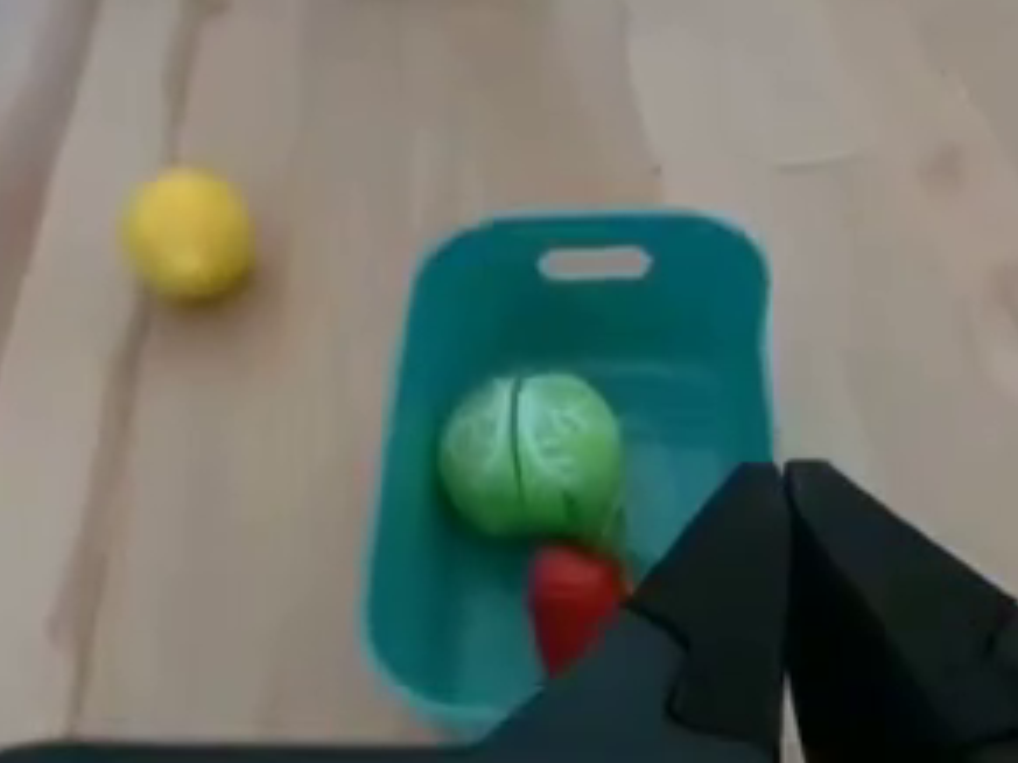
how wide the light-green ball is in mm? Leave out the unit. 51
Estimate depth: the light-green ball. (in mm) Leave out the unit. 305
